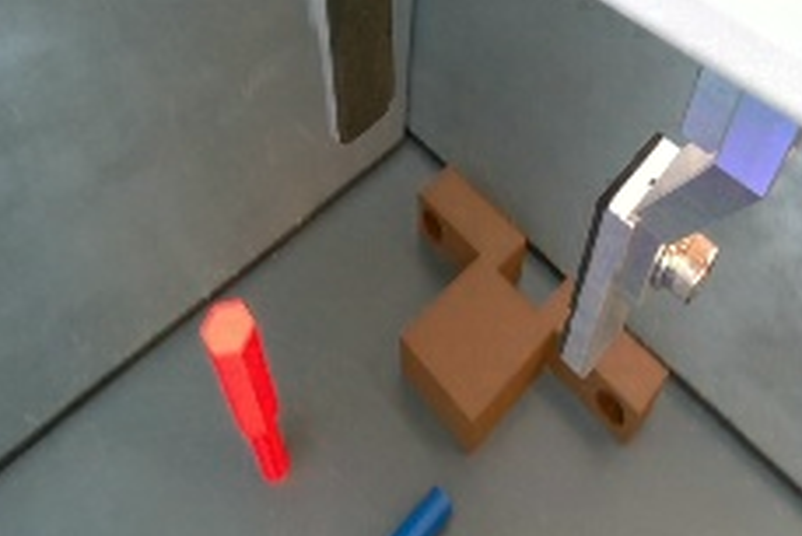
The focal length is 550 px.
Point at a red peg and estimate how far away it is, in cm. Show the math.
Location: (232, 341)
Edge pixels: (230, 399), (272, 382)
Apparent size = sqrt((272 - 230)**2 + (399 - 382)**2) = 45 px
Actual size ~ 2.0 cm
Distance = focal length * actual size / apparent size = 550 * 2.0 / 45 = 24.4 cm
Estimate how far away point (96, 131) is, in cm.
32.4
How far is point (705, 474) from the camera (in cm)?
31.6
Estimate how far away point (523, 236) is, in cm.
35.9
